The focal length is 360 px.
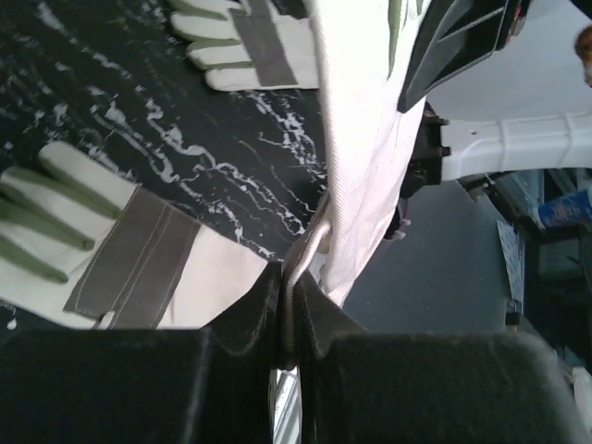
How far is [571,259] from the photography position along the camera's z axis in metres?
2.67

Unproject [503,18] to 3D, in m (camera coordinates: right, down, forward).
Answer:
(0.117, -0.113, 0.195)

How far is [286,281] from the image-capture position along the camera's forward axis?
0.12 metres

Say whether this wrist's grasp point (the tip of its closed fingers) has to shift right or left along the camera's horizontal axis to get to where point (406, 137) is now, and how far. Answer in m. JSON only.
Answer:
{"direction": "right", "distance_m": 0.068}

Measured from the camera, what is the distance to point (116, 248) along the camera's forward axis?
12.62 inches

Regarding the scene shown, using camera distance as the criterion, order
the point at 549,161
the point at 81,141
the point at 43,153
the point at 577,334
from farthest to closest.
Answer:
the point at 577,334, the point at 549,161, the point at 81,141, the point at 43,153

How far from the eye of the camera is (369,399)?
0.03m

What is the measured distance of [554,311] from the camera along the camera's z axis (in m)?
2.59

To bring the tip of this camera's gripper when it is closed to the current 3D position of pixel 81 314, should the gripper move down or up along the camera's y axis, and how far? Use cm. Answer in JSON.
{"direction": "down", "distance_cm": 5.5}

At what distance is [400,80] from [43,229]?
0.951 ft

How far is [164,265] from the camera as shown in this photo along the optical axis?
34.3 centimetres

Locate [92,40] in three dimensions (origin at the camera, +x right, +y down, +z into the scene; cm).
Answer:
(-20.3, -19.2, 37.1)

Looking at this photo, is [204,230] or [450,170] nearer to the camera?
[204,230]

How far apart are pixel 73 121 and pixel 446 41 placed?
0.32m

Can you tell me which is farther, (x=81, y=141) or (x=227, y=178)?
(x=227, y=178)

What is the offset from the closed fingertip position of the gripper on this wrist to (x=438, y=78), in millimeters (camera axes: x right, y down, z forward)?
(83, -99, 47)

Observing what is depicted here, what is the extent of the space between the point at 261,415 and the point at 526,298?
38.00 inches

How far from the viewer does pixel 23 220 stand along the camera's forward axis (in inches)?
11.33

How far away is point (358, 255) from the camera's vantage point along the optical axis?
0.17 metres

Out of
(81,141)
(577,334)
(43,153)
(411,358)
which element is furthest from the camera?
(577,334)

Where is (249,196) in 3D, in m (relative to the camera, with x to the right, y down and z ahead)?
(-0.048, -0.035, 0.439)

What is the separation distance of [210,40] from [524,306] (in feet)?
2.78

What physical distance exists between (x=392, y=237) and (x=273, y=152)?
244 mm

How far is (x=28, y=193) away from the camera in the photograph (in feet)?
0.96

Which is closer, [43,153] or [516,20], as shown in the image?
[516,20]

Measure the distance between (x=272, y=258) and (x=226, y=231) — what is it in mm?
67

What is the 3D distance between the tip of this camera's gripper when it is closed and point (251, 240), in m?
0.28
